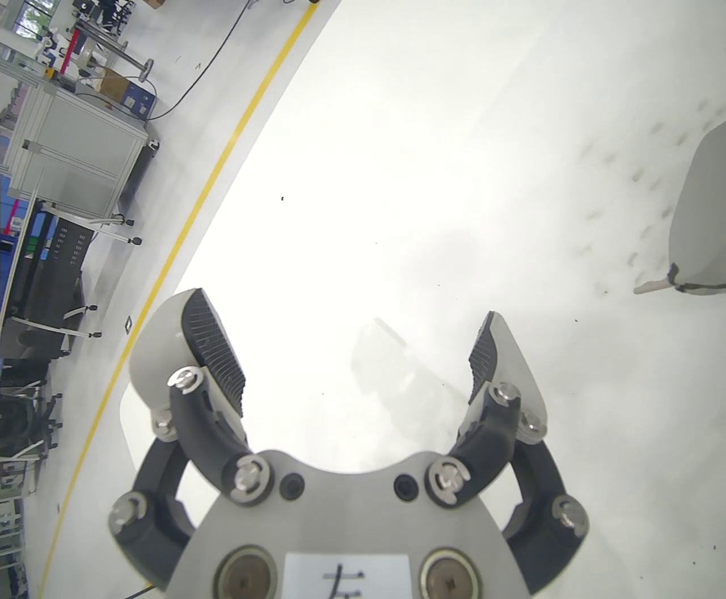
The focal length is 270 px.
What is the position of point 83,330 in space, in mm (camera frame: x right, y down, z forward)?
(-2967, 348, 2814)

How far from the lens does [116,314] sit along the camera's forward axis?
235.9 centimetres

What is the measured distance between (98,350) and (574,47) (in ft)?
11.678

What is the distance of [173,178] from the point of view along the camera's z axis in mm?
2113

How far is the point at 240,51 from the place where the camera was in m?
1.855

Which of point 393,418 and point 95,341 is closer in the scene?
point 393,418

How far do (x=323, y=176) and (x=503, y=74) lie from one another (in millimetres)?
156

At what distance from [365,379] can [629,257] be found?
6.75 inches

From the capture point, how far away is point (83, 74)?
8.830ft

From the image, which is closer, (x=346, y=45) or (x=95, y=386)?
(x=346, y=45)

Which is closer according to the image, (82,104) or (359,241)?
(359,241)

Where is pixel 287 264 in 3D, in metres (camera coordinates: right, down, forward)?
(-0.062, -0.033, 0.256)

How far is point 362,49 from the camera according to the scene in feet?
0.802

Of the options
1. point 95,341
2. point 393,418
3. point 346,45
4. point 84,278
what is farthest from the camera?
point 84,278

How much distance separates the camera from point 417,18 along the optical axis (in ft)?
0.716

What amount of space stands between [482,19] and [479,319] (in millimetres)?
227

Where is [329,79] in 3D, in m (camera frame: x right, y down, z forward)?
(-0.024, -0.219, 0.261)

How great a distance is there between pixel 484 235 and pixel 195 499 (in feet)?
1.243

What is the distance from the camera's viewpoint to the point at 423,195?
0.642 feet

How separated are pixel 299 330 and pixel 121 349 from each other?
9.170ft

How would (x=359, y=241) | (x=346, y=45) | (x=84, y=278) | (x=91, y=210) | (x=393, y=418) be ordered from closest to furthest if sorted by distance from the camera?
(x=393, y=418) → (x=359, y=241) → (x=346, y=45) → (x=91, y=210) → (x=84, y=278)

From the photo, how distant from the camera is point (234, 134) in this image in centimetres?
171.8

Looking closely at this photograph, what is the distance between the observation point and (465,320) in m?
0.171
